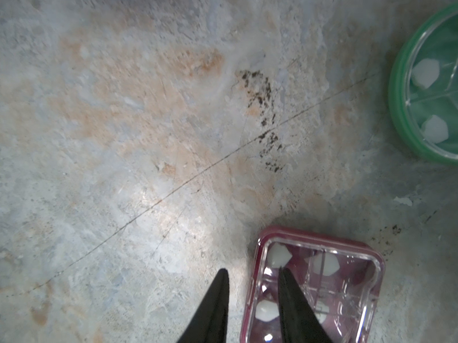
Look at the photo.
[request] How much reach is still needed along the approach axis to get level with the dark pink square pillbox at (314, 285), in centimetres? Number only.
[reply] 0.8
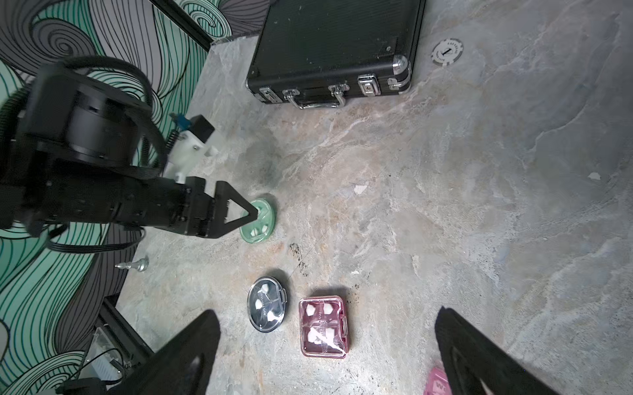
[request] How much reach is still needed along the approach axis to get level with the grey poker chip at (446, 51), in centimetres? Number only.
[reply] 32.2
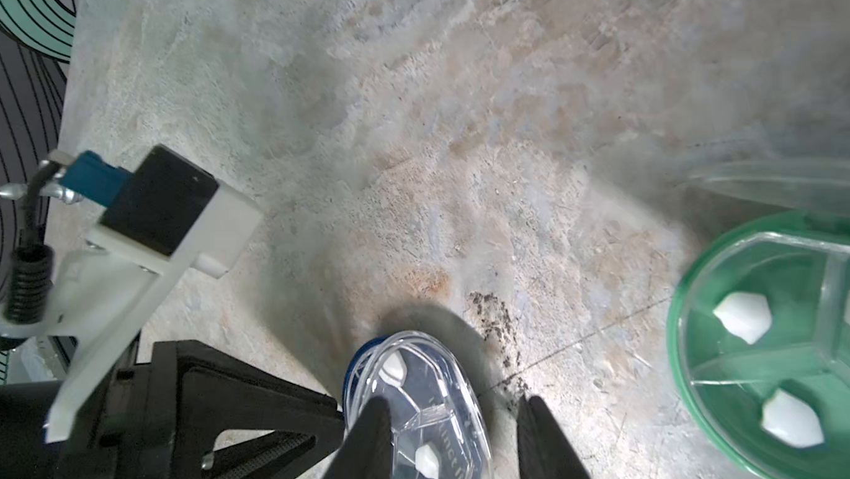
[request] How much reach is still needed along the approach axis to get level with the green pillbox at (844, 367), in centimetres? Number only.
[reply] 2.1
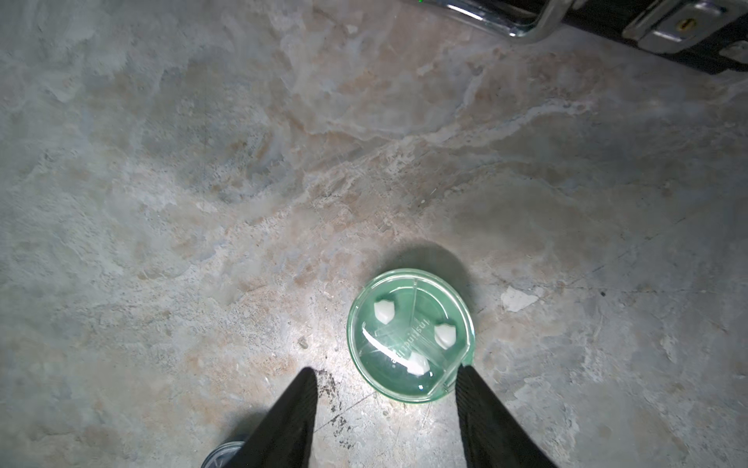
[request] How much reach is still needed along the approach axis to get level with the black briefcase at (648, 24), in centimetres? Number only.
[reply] 8.6
